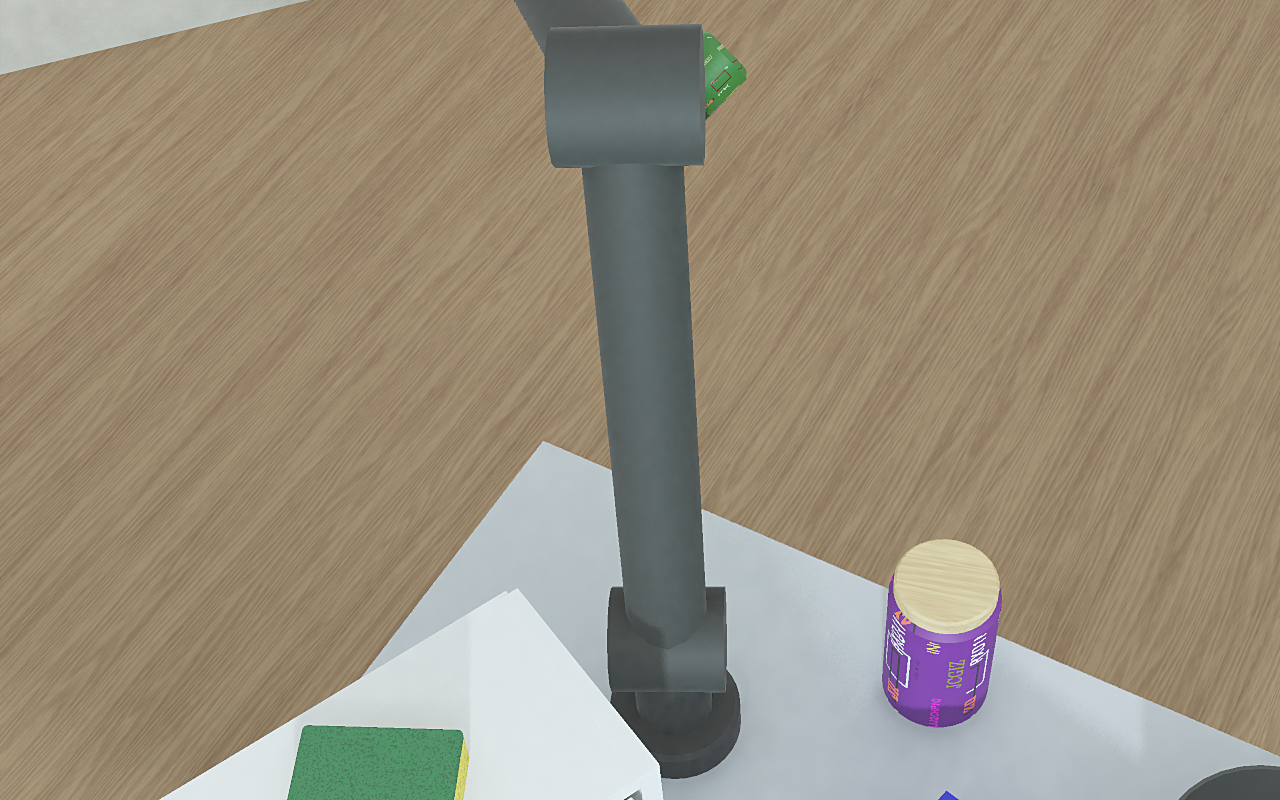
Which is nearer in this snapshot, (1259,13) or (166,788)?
(166,788)

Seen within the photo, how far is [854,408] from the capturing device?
2731 millimetres

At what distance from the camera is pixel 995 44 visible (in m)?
3.259

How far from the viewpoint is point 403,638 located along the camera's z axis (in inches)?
59.94

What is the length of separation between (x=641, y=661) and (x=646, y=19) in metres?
2.247

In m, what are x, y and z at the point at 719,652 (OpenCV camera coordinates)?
(0.059, 0.186, 1.313)

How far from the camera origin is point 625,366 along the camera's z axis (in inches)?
44.41

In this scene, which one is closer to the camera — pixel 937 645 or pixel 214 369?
pixel 937 645

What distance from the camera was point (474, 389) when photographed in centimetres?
280.6

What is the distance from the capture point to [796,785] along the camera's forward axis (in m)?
1.410

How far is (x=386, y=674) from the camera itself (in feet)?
4.082

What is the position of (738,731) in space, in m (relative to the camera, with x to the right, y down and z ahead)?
(0.079, 0.266, 1.433)

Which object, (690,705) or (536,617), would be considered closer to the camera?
(536,617)

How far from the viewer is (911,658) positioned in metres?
1.366

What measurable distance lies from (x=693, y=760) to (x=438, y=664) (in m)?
0.256

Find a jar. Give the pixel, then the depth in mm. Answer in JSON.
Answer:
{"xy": [940, 632], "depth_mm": 1329}

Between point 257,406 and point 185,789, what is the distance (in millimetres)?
1662

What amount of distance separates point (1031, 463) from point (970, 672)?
1.316 m
